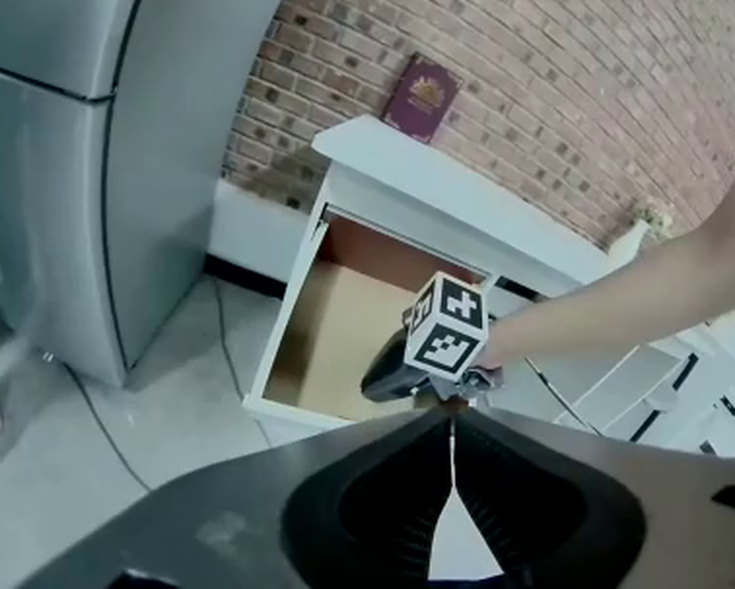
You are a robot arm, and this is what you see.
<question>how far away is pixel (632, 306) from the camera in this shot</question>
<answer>About 20.6 centimetres</answer>
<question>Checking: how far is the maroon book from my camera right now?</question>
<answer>About 70.3 centimetres</answer>
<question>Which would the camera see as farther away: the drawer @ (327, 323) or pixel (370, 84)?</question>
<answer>Pixel (370, 84)</answer>
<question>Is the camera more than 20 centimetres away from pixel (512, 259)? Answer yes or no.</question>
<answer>Yes</answer>
